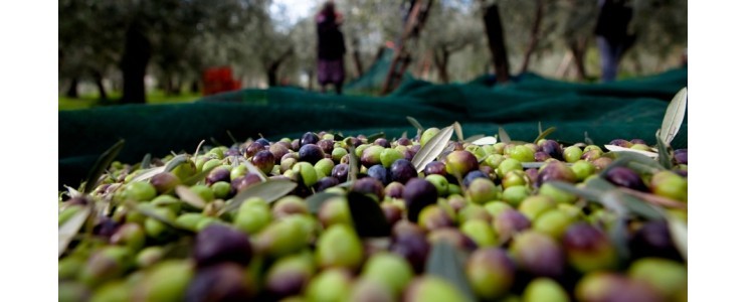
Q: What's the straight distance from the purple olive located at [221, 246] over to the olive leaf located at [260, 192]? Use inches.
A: about 1.6 in
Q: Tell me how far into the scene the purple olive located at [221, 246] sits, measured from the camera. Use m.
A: about 0.212 m
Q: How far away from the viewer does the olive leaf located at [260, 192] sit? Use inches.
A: about 9.7 in
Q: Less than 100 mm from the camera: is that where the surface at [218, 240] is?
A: no
